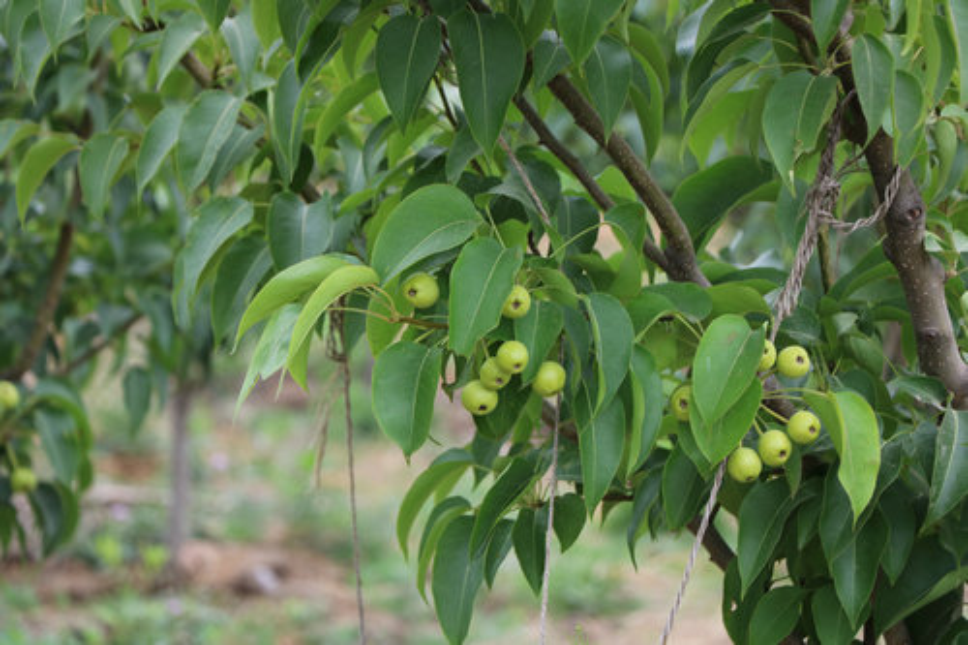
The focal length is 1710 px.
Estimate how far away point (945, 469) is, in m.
0.96
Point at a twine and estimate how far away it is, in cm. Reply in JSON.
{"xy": [790, 297], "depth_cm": 100.5}
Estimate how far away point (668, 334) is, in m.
1.02
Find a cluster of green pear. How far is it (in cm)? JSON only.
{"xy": [504, 355], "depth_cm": 92.1}
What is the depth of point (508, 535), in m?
1.08
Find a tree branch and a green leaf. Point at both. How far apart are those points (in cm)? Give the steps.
Tree branch: pixel (637, 183), depth ~ 106.1 cm
Green leaf: pixel (486, 70), depth ~ 96.3 cm
Offset in the image plane ~ 10.9 cm
Depth offset = 106.1 - 96.3 = 9.8 cm
Total distance = sqrt(offset in the image plane**2 + depth offset**2) = sqrt(10.9**2 + 9.8**2) = 14.7 cm
